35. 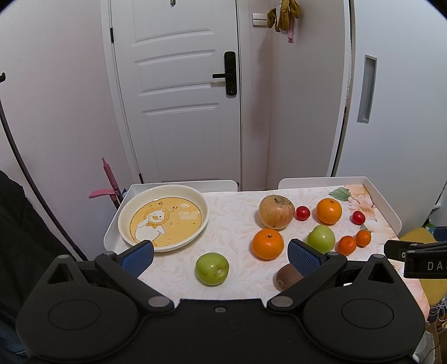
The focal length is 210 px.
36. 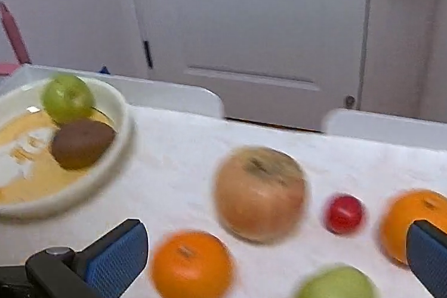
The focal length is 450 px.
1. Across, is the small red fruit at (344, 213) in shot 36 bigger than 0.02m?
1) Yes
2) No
1
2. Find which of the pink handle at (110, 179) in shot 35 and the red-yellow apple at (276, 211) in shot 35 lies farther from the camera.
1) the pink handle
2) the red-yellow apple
1
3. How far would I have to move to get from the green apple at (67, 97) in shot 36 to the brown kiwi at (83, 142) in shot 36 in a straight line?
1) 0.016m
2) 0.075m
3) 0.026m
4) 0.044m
2
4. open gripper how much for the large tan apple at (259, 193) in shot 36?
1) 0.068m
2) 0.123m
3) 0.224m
1
